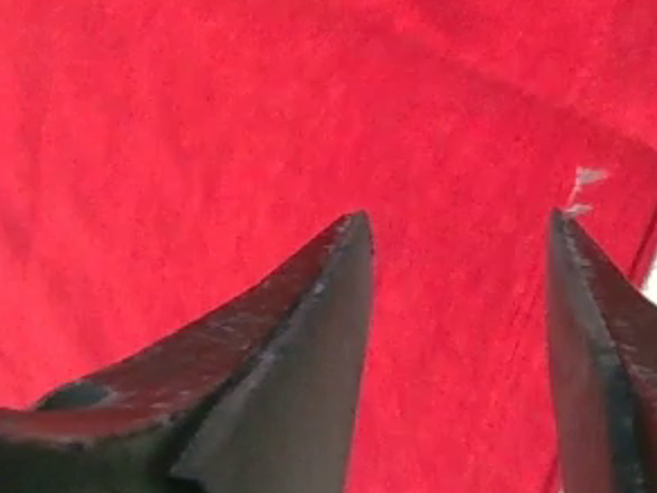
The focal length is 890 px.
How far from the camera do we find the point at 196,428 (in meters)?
0.07

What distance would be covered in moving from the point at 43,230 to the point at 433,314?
144mm

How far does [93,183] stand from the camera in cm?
29.9

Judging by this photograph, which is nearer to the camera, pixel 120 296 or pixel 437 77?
pixel 437 77

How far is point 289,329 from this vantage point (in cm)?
9.9

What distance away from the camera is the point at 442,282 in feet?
0.80

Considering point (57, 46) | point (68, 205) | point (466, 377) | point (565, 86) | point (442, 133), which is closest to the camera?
point (565, 86)

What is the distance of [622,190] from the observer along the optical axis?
207 millimetres

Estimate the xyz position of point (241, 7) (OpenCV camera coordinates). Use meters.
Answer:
(-0.024, -0.065, 0.244)

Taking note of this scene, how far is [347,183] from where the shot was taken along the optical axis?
24.8cm

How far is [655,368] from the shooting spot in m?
0.08

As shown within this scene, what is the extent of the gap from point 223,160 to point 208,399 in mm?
193

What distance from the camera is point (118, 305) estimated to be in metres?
0.31

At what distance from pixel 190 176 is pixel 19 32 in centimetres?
7.4

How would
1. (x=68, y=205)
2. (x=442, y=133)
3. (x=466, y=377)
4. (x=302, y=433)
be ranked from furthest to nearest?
(x=68, y=205), (x=466, y=377), (x=442, y=133), (x=302, y=433)

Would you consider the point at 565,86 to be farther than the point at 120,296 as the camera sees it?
No

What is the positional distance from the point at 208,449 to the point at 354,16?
173 mm

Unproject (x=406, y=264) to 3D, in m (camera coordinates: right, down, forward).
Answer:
(0.022, 0.005, 0.248)

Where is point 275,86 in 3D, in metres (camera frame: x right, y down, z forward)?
(-0.014, -0.044, 0.248)

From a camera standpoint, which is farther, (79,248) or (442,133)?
(79,248)

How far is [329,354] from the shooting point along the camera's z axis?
0.12 m

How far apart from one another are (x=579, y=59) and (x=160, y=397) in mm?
150

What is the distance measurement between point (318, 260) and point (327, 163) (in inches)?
5.02
